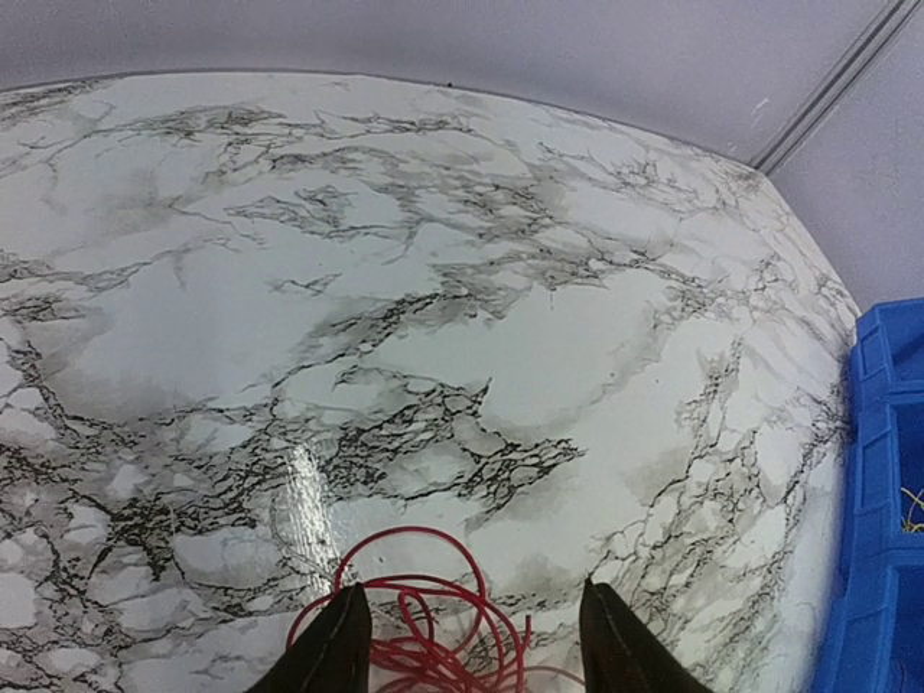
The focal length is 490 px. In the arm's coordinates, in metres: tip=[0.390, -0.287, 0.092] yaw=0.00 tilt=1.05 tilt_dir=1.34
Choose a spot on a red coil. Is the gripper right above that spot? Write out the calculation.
Red coil: pixel (430, 664)
Where the gripper would land: (390, 620)
Gap right in the image ~ 0.016 m
Gap up in the image ~ -0.017 m
Image right, in the arm's axes = (cos(yaw), sin(yaw)) = (cos(0.00), sin(0.00)) = (1.000, 0.000)
Image up, in the arm's axes = (-sin(yaw), cos(yaw)) = (0.000, 1.000)
Move = gap right * image right + gap up * image up = 0.016 * (1.000, 0.000) + (-0.017) * (0.000, 1.000) = (0.016, -0.017) m
New position = tip + move = (0.390, -0.287) + (0.016, -0.017) = (0.406, -0.304) m
Length of the move = sqrt(0.016**2 + (-0.017)**2) = 0.023 m
Lined up (within 0.02 m)? 0.023 >= 0.02, so no
